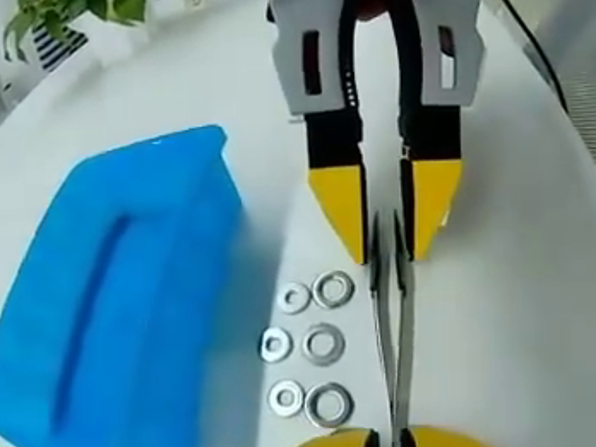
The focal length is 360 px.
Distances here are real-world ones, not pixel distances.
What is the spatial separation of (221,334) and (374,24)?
37.4 cm

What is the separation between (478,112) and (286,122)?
0.456 feet

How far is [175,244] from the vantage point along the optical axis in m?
0.140

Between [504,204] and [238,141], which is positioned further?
[238,141]

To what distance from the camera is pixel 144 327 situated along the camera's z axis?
11.5 centimetres

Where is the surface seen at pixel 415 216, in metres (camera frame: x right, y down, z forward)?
(0.047, -0.003, 0.141)

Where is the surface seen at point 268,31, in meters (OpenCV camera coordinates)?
(-0.053, -0.252, 0.433)

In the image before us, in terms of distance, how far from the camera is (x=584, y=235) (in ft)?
0.470

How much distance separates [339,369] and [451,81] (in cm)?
12.3

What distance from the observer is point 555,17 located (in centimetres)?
25.0

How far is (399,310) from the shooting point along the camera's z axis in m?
0.147

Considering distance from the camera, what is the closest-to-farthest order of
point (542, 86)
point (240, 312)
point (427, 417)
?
1. point (427, 417)
2. point (240, 312)
3. point (542, 86)

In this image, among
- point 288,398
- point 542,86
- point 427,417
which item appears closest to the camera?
point 427,417

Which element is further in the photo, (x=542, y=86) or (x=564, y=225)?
(x=542, y=86)

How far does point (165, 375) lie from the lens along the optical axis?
4.79 inches

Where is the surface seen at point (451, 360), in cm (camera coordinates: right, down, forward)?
(5.9, 5.4, 12.7)

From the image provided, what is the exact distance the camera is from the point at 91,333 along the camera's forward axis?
18.2 cm

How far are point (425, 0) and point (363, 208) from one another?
88 millimetres

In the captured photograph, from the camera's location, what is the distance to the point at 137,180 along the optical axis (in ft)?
0.697

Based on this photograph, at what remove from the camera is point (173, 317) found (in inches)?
5.29

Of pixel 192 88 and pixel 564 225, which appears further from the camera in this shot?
pixel 192 88

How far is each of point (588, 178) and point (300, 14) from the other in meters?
0.186

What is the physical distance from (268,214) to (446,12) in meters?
0.138
